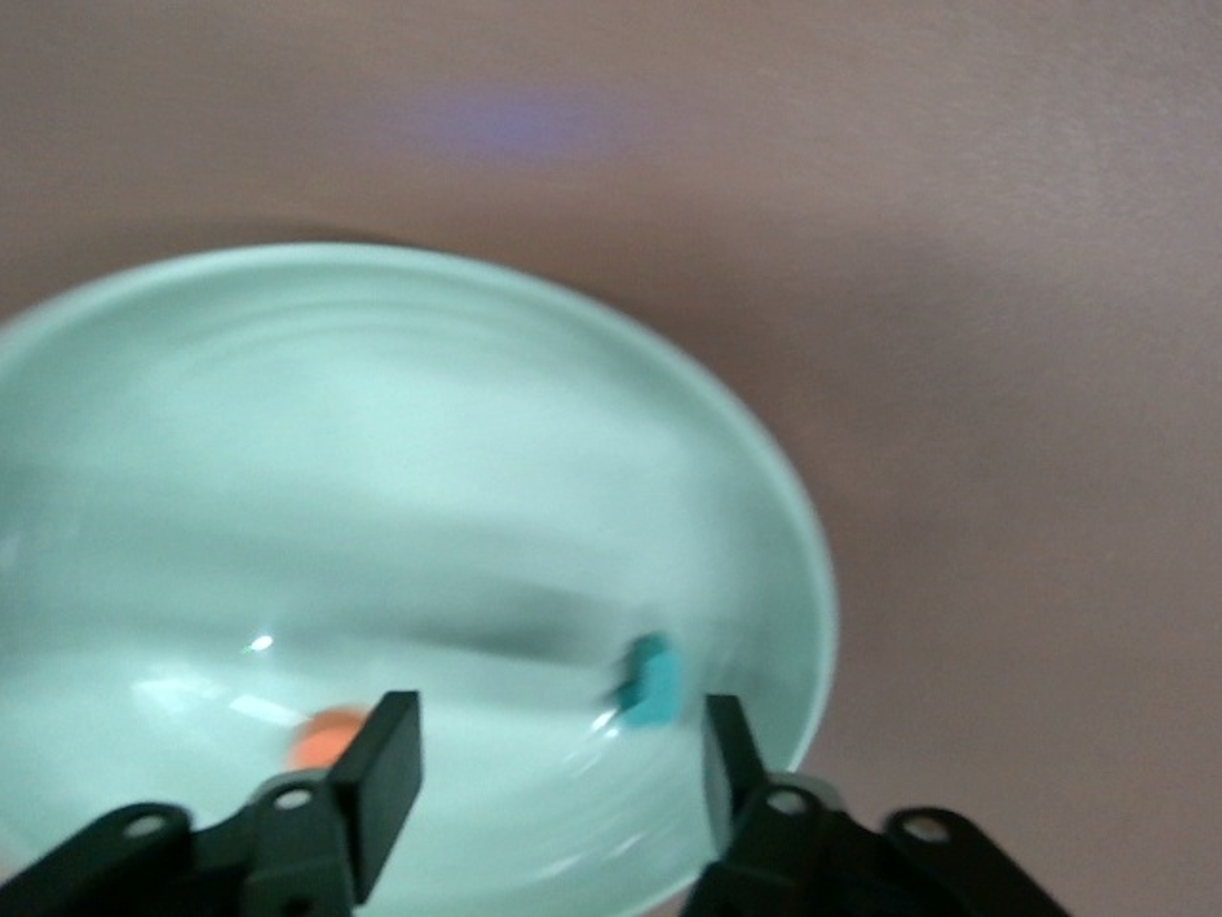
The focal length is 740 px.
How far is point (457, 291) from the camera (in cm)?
13.3
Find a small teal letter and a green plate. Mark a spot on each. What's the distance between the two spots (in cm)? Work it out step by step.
Small teal letter: at (653, 682), depth ≈ 19.0 cm
Green plate: at (382, 440), depth ≈ 15.7 cm
Offset in the image plane ≈ 8.6 cm
Depth offset = 19.0 - 15.7 = 3.3 cm
Total distance = sqrt(offset in the image plane^2 + depth offset^2) = sqrt(8.6^2 + 3.3^2) = 9.2 cm
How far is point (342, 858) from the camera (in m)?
0.096
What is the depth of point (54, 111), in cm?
13.0
